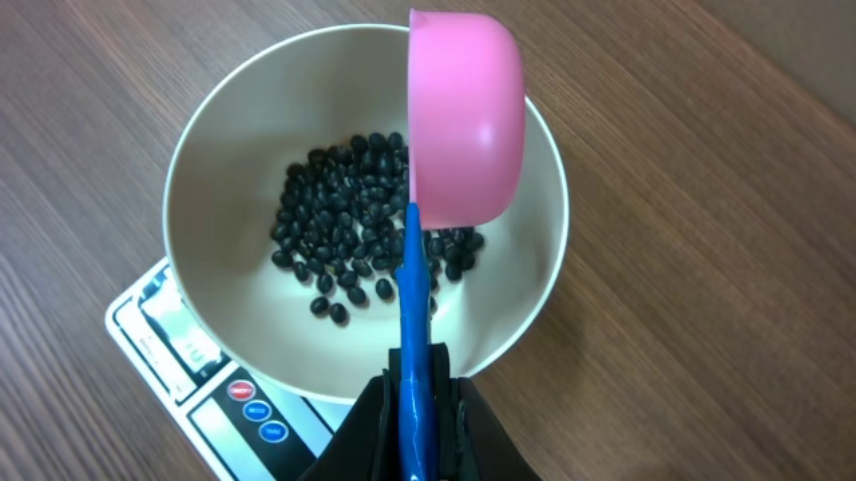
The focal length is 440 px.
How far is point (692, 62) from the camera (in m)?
0.328
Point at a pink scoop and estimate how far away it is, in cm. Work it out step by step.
Position in the image: (464, 67)
Endpoints: (408, 118), (523, 118)
Size in pixels = 523 - 408 = 115 px
Physical size ≈ 3.3 cm
Distance from the camera = focal length · physical size / size in pixels = 440 · 3.3 / 115 = 12.6 cm
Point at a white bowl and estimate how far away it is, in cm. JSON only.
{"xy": [316, 91], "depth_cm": 22.3}
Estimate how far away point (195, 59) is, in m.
0.310
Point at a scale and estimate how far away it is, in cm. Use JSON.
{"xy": [260, 429], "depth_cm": 23.1}
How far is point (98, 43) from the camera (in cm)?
30.9
